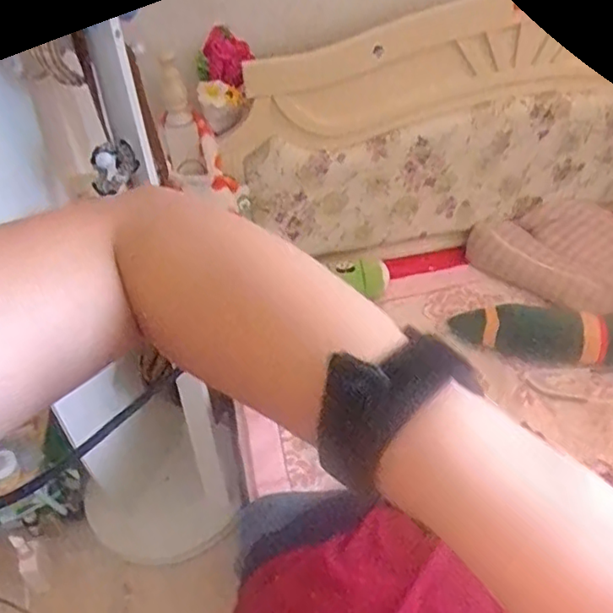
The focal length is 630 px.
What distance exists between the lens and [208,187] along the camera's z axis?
3.897 ft

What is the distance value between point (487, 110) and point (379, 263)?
0.383 metres

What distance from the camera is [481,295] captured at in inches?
54.81

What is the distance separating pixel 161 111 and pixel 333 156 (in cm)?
35.5

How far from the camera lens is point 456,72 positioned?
3.955 ft

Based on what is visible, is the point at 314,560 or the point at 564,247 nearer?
the point at 314,560

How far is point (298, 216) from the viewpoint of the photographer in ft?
4.342

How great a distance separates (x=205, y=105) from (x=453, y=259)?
67.4 centimetres

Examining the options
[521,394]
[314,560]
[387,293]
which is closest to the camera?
[314,560]

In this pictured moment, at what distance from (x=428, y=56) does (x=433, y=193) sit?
0.294 m

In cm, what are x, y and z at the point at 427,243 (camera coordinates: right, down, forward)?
(28.0, -14.6, 145.0)

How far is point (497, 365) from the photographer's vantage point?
4.147 ft

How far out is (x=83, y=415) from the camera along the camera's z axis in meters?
1.356

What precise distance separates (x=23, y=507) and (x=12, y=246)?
4.283 ft

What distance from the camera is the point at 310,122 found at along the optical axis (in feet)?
4.014

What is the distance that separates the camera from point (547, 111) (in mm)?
1285

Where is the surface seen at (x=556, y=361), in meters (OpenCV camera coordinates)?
(0.499, 0.110, 1.248)

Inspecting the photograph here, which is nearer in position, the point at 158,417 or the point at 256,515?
the point at 256,515

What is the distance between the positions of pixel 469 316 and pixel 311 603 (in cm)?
65.6

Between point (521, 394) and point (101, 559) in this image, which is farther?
point (101, 559)

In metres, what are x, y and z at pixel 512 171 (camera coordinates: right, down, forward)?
(0.445, -0.292, 1.357)

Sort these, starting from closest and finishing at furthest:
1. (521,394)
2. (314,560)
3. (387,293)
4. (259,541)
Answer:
(314,560) → (259,541) → (521,394) → (387,293)

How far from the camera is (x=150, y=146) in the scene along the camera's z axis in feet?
2.981
